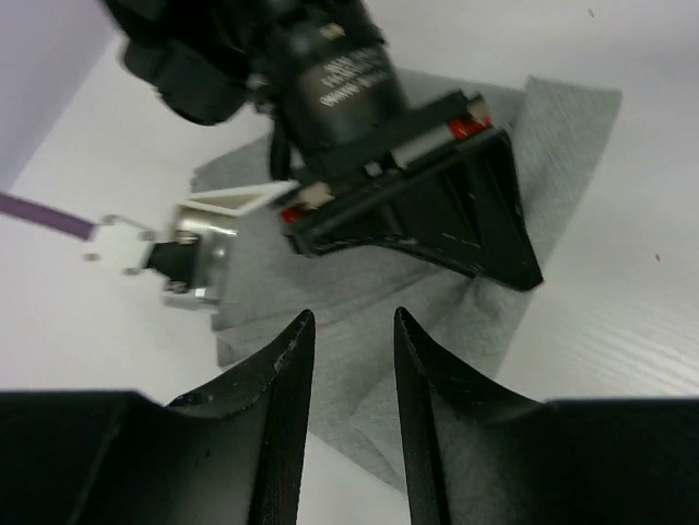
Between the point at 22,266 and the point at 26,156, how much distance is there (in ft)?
0.489

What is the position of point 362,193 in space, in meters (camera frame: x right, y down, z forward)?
(0.003, -0.028, 0.169)

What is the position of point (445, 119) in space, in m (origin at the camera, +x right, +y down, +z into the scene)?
(0.037, -0.059, 0.176)

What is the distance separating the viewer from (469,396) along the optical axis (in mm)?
80

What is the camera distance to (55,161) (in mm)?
482

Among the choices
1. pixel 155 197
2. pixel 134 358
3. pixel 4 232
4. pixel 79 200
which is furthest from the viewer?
pixel 4 232

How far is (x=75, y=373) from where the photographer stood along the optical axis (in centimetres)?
35.6

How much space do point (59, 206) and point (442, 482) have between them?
0.513m

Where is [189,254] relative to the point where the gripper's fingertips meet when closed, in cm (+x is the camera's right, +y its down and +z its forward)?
(-6.2, -2.2, 1.5)

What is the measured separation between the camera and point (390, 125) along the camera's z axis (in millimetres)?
170

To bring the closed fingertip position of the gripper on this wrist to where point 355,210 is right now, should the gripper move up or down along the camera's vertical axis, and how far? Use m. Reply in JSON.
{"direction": "up", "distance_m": 0.040}

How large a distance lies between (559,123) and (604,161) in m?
0.037

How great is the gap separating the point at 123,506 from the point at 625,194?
0.266m

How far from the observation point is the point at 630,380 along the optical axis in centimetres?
20.5

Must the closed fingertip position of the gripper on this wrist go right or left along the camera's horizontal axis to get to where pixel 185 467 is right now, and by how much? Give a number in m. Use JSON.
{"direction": "left", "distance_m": 0.017}

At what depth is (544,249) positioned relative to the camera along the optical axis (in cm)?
24.1

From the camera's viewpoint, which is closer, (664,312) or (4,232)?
(664,312)

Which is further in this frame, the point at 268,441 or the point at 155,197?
the point at 155,197

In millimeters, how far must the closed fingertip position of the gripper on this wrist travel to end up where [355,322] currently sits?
124

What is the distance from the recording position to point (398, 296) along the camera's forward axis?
265 mm

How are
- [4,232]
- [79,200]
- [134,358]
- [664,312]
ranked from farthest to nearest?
[4,232] → [79,200] → [134,358] → [664,312]

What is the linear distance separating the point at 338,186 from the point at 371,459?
158mm

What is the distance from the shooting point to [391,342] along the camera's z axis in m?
0.258

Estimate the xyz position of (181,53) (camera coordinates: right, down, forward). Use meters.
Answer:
(-0.082, -0.100, 0.201)

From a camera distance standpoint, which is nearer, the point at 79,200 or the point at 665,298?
the point at 665,298

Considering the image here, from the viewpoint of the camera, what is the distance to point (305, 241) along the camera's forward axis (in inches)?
6.69

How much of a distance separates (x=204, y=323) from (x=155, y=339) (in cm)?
4.8
